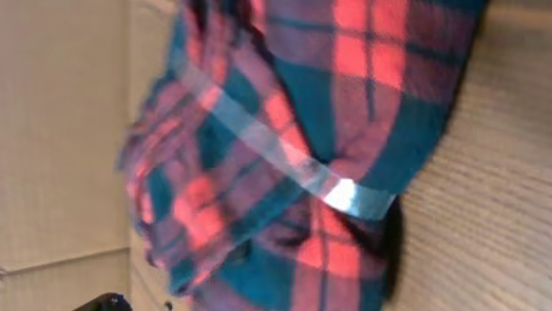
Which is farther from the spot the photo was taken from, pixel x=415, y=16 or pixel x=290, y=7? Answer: Pixel x=290, y=7
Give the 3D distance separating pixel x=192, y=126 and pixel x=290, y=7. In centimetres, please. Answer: 8.3 cm
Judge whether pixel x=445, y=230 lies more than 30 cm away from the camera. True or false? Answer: False
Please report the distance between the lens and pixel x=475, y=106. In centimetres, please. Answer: 14.6 cm
